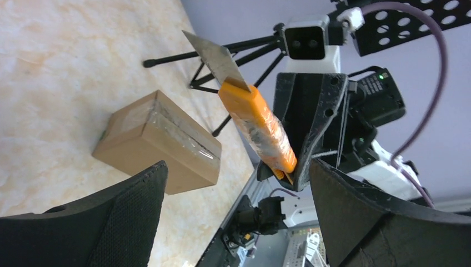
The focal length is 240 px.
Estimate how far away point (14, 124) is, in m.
0.30
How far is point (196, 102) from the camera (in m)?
0.69
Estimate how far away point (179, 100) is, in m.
0.63
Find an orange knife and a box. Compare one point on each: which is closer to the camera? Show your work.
Orange knife: at (255, 120), depth ≈ 13.2 cm
Box: at (153, 133), depth ≈ 34.3 cm
Comparison: 13.2 < 34.3
Answer: orange knife
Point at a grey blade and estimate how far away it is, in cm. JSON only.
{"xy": [215, 54], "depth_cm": 10.2}
